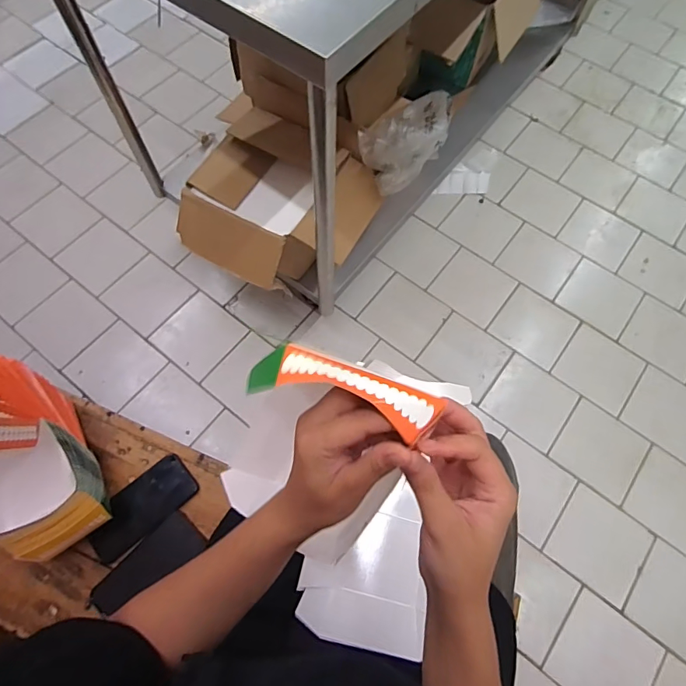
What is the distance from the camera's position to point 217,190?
105.3 centimetres

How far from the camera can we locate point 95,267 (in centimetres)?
138.9

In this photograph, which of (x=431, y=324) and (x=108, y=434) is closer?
(x=108, y=434)

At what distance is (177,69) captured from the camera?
173.0cm

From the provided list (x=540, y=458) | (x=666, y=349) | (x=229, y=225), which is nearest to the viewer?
(x=229, y=225)

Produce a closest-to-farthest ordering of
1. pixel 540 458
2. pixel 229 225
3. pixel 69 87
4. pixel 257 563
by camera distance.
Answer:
pixel 257 563, pixel 229 225, pixel 540 458, pixel 69 87

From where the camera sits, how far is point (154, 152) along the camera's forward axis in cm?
147.1

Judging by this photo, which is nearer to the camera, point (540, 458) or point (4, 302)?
point (540, 458)

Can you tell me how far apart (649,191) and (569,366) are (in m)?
0.75

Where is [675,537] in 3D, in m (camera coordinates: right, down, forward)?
(0.800, 0.467, 1.097)

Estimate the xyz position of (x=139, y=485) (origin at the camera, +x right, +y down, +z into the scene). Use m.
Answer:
(-0.306, 0.215, 0.686)

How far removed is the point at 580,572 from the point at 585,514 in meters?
0.13

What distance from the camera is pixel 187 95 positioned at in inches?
67.77

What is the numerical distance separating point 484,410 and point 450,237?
21.98 inches

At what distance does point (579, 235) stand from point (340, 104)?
890 millimetres

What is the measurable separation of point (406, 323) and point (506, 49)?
0.88 meters

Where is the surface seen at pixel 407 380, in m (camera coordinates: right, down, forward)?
(0.086, 0.051, 0.612)

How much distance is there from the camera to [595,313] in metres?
1.35

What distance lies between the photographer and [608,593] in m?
1.05

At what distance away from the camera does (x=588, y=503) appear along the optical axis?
1.12 m

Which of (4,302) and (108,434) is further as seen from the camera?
(4,302)

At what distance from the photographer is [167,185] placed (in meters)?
1.32

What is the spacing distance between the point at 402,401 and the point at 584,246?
1419 millimetres
